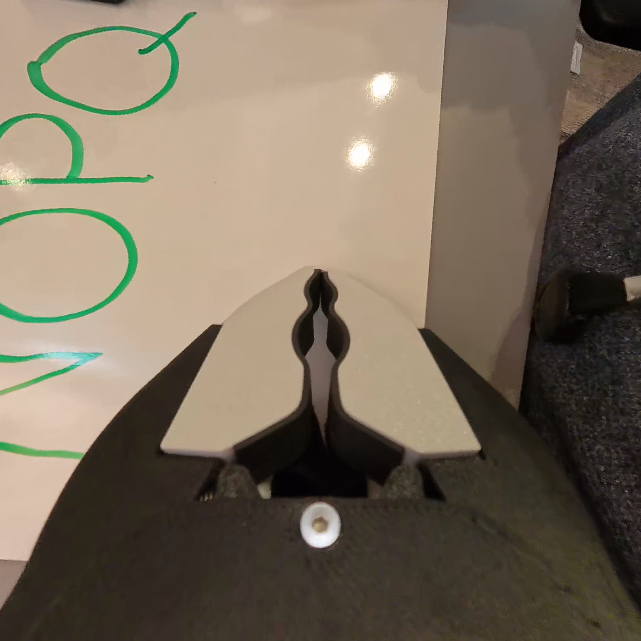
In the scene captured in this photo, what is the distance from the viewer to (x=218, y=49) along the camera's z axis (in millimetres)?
152

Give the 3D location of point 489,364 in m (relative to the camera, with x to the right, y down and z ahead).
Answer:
(0.079, 0.020, 0.154)

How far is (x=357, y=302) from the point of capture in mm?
105

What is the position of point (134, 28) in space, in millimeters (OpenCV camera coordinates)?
(-89, -140, 147)

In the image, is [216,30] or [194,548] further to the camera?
[216,30]

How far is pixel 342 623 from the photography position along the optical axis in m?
0.043

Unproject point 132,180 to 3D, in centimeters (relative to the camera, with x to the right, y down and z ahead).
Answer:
(-8.2, -6.2, 13.8)

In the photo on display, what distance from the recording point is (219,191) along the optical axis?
0.470 ft

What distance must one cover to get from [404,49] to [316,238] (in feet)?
0.403

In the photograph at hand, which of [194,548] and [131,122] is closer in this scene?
[194,548]

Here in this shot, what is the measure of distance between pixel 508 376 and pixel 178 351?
148mm

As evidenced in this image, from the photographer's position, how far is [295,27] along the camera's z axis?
160mm

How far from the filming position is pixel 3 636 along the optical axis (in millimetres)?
44

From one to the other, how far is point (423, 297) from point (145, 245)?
4.94 inches

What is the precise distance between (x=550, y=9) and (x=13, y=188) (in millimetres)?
310

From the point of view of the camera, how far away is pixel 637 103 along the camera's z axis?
5.48 inches

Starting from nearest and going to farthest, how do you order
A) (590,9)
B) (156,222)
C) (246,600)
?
(246,600), (156,222), (590,9)

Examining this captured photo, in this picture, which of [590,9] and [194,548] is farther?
[590,9]

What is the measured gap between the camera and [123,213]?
0.136 metres

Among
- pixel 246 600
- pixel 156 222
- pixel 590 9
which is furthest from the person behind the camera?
pixel 590 9

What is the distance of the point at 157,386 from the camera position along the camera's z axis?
0.077 m

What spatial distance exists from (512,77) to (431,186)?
9.2cm

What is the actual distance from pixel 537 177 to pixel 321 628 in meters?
0.211
